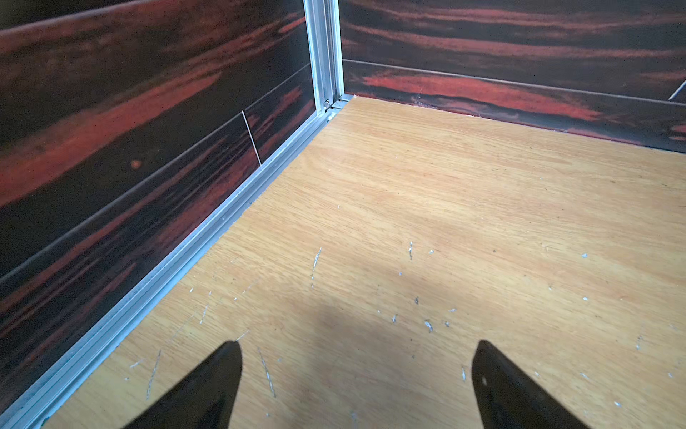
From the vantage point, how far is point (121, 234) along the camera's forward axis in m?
0.215

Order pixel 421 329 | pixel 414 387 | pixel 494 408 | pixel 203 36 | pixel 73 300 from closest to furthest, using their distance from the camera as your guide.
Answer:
pixel 494 408 → pixel 414 387 → pixel 421 329 → pixel 73 300 → pixel 203 36

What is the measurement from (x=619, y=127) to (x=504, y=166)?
16.9 centimetres

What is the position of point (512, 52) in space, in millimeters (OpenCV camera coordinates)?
(211, -192, 305)

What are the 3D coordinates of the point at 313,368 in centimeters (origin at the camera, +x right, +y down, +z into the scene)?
(-2.2, 9.8, 16.2)

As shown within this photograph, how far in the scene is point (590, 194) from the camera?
25.3cm

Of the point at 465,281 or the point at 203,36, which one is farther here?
the point at 203,36

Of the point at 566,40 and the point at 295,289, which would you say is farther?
the point at 566,40

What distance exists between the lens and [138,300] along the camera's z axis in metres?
0.213

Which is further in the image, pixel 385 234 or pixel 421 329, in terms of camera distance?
pixel 385 234

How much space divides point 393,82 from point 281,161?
220 mm

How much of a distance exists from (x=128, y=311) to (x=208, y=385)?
200 millimetres

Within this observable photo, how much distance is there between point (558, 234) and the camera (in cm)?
22.2

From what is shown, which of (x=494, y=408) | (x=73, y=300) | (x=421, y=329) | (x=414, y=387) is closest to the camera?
(x=494, y=408)

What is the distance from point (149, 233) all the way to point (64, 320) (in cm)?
8.2

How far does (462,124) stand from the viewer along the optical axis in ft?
1.160

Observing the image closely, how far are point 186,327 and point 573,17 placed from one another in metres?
0.478

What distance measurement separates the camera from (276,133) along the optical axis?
354mm

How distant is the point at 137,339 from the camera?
18.4 cm

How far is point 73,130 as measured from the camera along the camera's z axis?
6.63 inches

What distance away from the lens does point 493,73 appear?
0.326m

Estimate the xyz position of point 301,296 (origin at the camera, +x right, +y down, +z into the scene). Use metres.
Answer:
(-0.036, 0.063, 0.195)

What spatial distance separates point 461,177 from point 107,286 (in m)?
0.367
